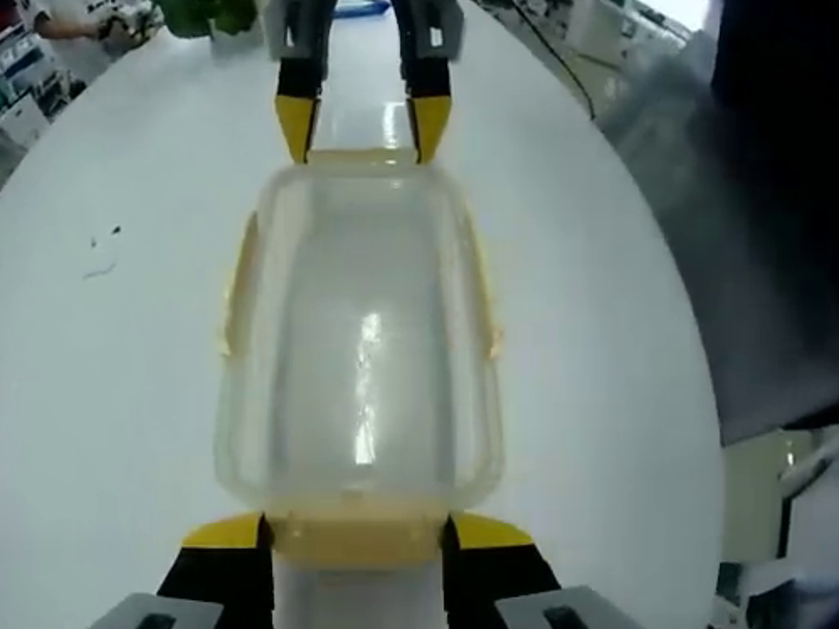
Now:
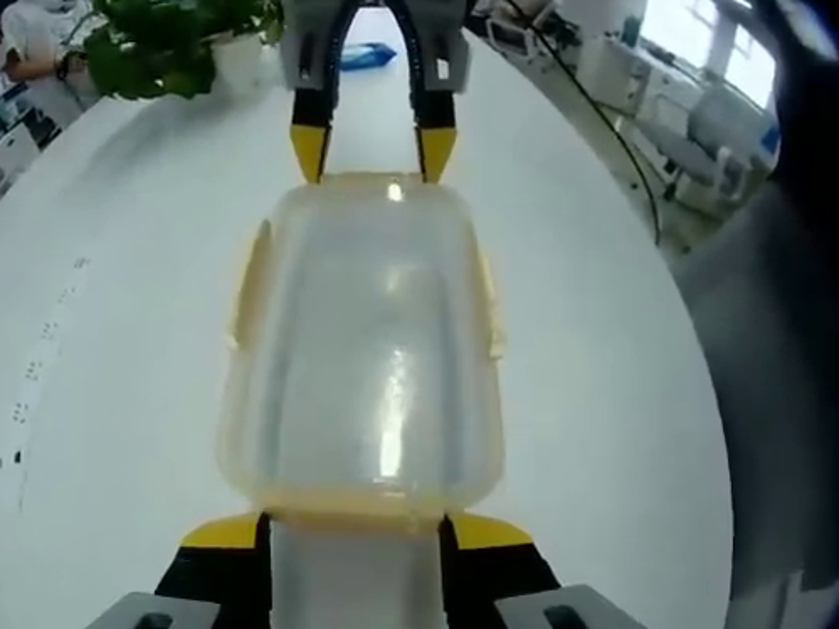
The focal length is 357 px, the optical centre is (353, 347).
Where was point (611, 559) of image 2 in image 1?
[560, 232]
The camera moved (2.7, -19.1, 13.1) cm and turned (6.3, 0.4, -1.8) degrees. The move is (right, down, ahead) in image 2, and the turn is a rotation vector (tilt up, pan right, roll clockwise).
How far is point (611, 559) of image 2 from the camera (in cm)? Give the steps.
In image 1: (560, 232)
Lens distortion: too large to triangulate
Depth ≈ 14.2 cm
